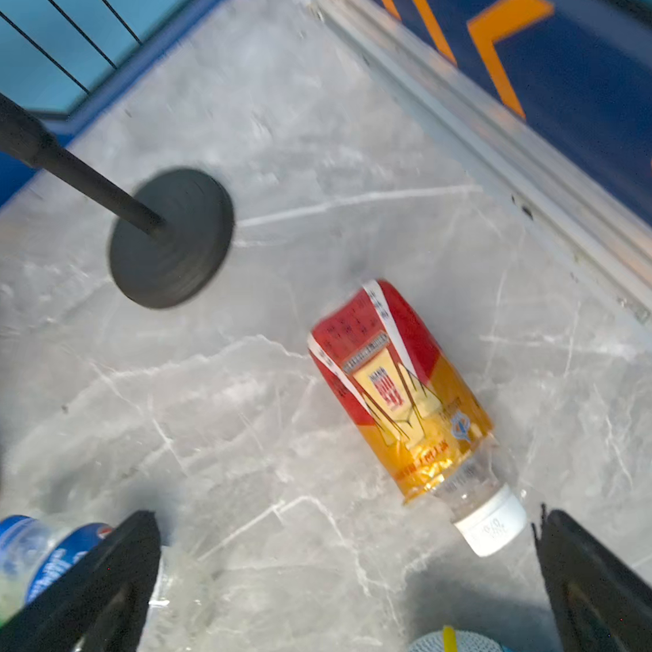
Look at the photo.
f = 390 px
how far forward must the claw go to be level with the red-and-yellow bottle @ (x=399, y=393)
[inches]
The red-and-yellow bottle @ (x=399, y=393) is 3.3 inches ahead.
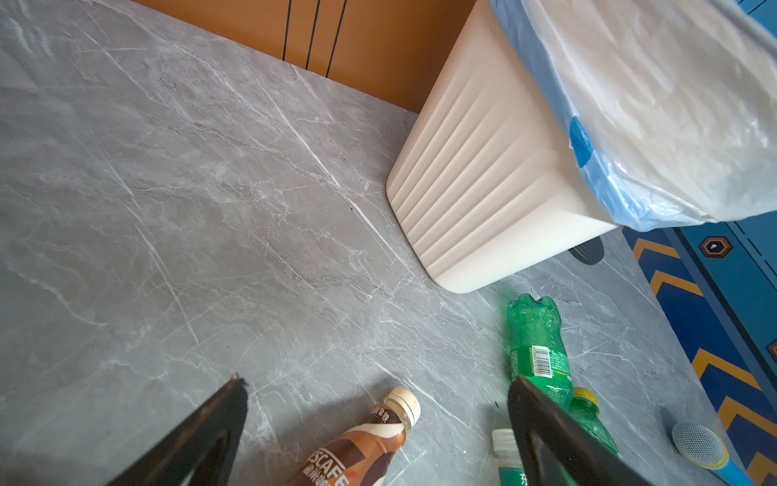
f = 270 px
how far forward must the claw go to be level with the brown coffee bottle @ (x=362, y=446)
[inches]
The brown coffee bottle @ (x=362, y=446) is 2.3 inches ahead.
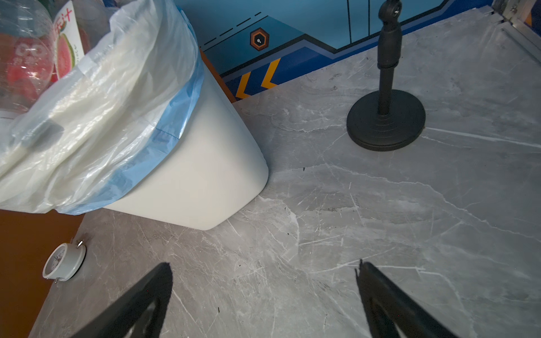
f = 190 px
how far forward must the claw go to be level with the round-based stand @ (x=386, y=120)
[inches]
The round-based stand @ (x=386, y=120) is 9.5 inches ahead.
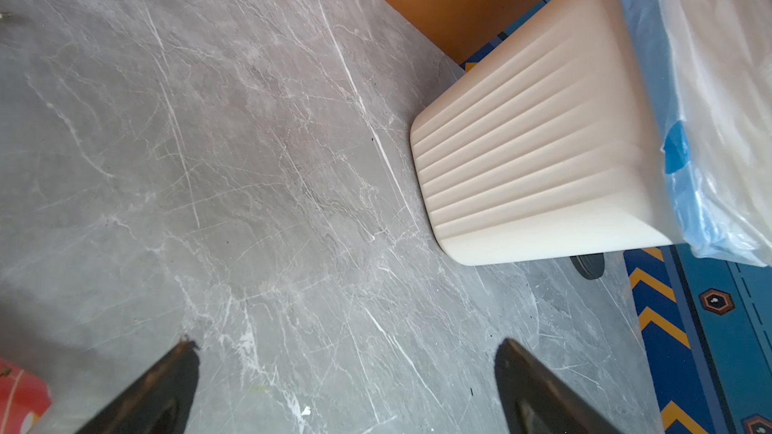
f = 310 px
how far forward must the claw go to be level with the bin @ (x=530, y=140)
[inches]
The bin @ (x=530, y=140) is 7.5 inches ahead.
